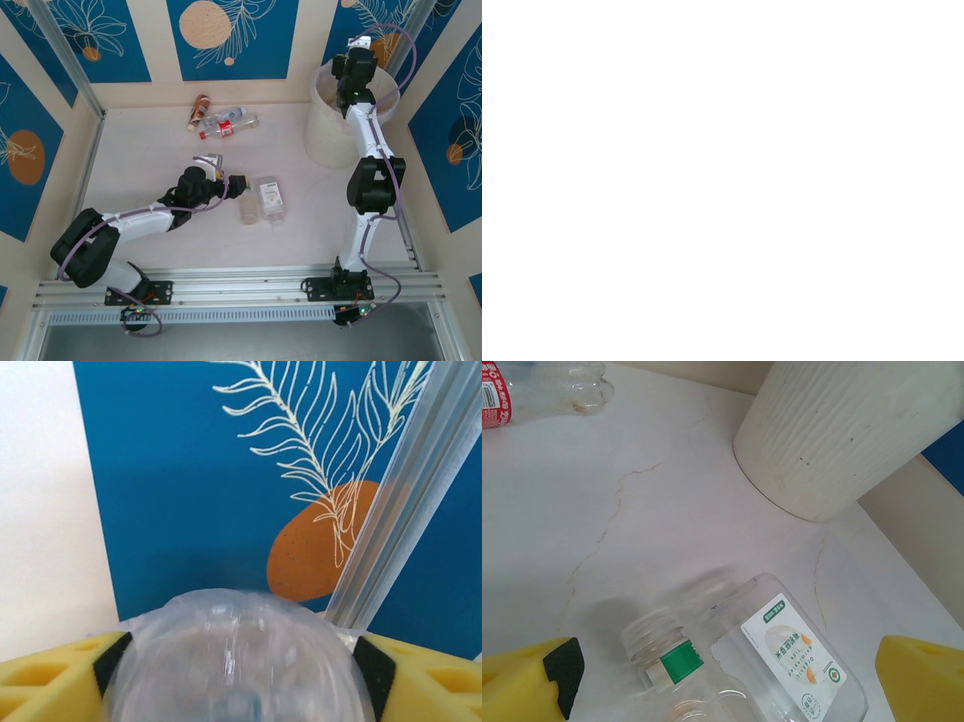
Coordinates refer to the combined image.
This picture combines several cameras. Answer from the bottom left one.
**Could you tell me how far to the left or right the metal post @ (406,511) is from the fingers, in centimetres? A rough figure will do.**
16 cm to the right, roughly.

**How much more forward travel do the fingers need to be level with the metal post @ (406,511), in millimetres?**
Approx. 197 mm.

